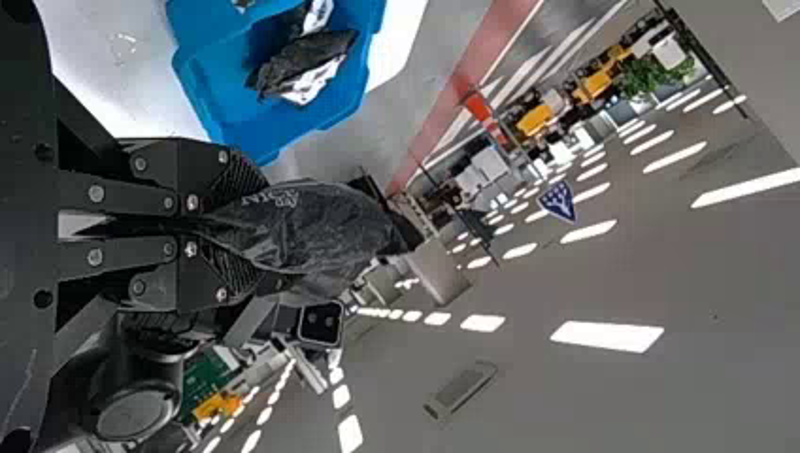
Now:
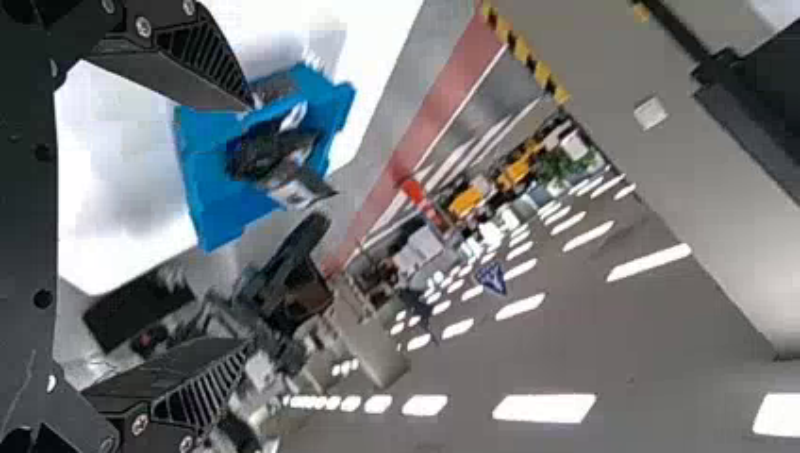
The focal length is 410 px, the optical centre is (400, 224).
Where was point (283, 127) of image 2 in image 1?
[307, 28]
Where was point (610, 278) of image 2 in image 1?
[699, 203]
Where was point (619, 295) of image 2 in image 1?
[707, 222]
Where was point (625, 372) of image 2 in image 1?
[702, 306]
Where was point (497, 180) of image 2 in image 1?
[572, 94]
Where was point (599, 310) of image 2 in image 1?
[678, 238]
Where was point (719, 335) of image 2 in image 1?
out of view
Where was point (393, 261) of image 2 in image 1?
[455, 182]
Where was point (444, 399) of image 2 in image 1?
[502, 319]
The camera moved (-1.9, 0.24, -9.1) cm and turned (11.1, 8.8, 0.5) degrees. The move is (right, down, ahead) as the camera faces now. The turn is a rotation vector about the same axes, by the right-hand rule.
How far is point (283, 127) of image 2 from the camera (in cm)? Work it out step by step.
Same point in image 1: (307, 28)
Lens distortion: small
Without the rotation = (307, 28) rotated by (-11.1, -8.8, -0.5) degrees = (246, 113)
Shift in x = 246 - 283 = -37 px
Pixels from centre = 246 - 400 = -154 px
Depth = (focal length * move right - pixels from centre * move ahead) / shift = (410 * (-1.9) - (-154) * (-9.1)) / (-37) = (-779 - 1401.4) / (-37) = -2180.4 / (-37) = 58.9 cm
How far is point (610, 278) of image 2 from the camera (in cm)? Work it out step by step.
Same point in image 1: (699, 203)
Lens distortion: small
Without the rotation = (699, 203) rotated by (-11.1, -8.8, -0.5) degrees = (614, 279)
Shift in x = 614 - 610 = 4 px, too small to triangulate
Depth ≈ 483.0 cm
